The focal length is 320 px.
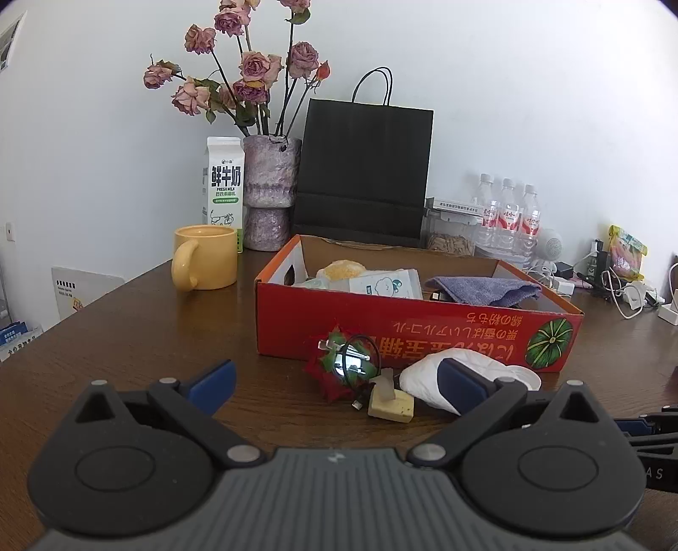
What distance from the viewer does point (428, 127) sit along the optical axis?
545 mm

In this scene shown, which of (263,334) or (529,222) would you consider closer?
(263,334)

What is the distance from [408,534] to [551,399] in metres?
0.067

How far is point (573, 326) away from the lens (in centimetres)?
25.6

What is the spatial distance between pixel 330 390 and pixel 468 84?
748 mm

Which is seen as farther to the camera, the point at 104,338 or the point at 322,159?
the point at 322,159

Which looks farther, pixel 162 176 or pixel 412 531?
pixel 162 176

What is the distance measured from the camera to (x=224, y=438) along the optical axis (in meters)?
0.064

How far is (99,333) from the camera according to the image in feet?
0.872

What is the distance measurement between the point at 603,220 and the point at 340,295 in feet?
2.961

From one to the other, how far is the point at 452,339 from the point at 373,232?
0.389m

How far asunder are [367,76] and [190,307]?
2.012ft

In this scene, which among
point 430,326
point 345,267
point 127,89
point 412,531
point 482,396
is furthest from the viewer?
point 127,89

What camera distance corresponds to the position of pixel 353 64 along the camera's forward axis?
61.3 centimetres

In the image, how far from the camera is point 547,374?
0.273 metres

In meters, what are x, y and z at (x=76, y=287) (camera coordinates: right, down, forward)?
(-0.923, 0.015, 0.842)

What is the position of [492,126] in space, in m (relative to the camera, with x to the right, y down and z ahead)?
(0.376, -0.379, 0.632)

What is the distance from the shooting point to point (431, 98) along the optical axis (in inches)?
24.64

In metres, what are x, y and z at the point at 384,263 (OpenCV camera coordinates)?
(0.071, -0.030, 0.476)

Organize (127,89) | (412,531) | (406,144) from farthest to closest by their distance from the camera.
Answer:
(127,89) > (406,144) > (412,531)

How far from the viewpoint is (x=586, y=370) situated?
28.0 cm

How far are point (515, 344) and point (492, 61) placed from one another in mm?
724

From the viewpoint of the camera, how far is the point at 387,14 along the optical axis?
0.560 metres
